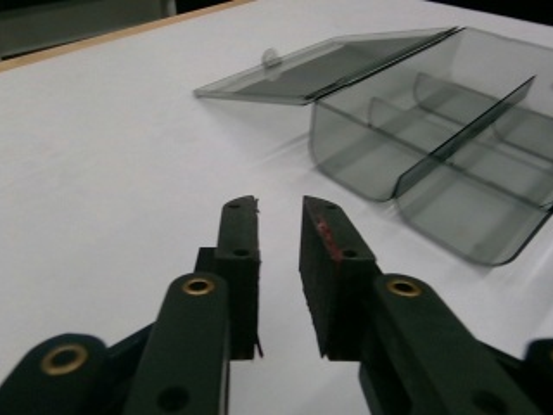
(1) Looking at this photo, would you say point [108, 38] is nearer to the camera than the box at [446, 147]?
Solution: No
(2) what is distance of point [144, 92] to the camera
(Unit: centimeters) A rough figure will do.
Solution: Roughly 30 cm
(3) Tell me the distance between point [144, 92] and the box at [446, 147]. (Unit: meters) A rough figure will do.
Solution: Roughly 0.23 m
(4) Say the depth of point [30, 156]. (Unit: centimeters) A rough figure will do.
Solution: Roughly 23 cm
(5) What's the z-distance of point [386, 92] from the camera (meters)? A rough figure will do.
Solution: Roughly 0.27 m
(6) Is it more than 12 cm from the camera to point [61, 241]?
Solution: Yes
